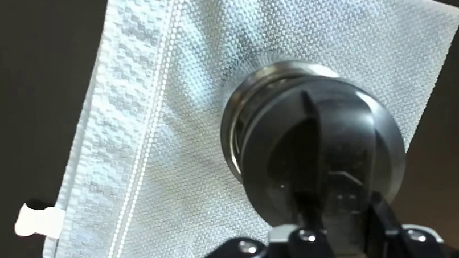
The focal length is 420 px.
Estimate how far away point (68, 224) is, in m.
0.449
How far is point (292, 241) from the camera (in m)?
0.127
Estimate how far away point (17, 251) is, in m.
0.459
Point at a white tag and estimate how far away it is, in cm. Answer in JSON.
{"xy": [39, 221], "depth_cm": 44.7}
